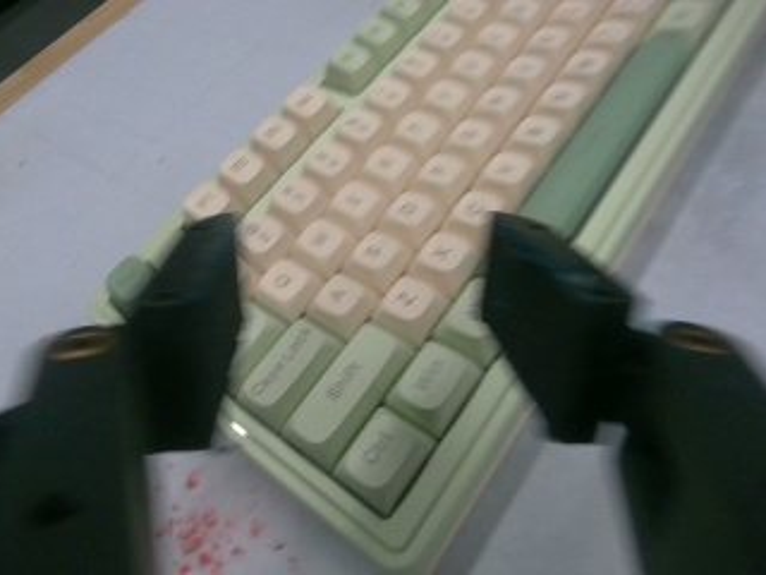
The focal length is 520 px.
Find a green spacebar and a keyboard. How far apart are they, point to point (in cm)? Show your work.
Green spacebar: at (566, 195), depth ~ 15.8 cm
Keyboard: at (523, 106), depth ~ 18.4 cm
Offset across the image ~ 3.6 cm
Depth offset = 18.4 - 15.8 = 2.6 cm
Straight-line distance = sqrt(offset across the image**2 + depth offset**2) = sqrt(3.6**2 + 2.6**2) = 4.4 cm
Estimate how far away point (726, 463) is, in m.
0.055
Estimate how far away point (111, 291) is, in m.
0.174
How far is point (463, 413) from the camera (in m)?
0.136
